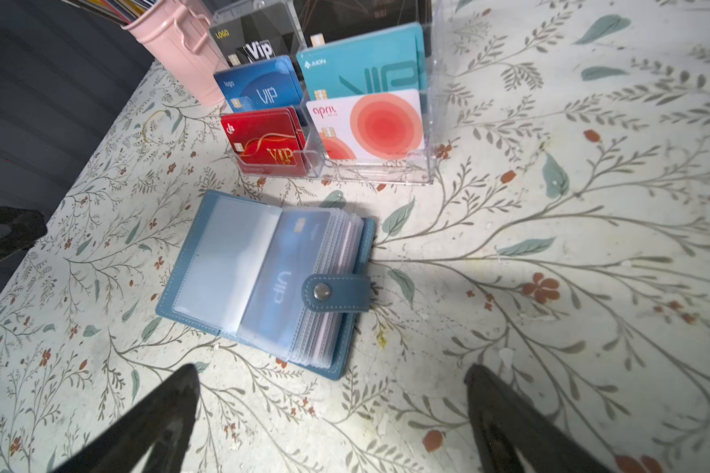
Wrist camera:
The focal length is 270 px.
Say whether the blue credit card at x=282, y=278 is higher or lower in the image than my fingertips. The blue credit card at x=282, y=278 is higher in the image.
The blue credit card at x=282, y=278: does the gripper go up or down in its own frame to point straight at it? In the gripper's own frame, pointing straight at the blue credit card at x=282, y=278 requires the gripper to move down.
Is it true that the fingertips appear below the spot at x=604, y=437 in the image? No.
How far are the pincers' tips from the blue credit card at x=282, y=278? Measured from the fingertips, the blue credit card at x=282, y=278 is 10.1 cm away.
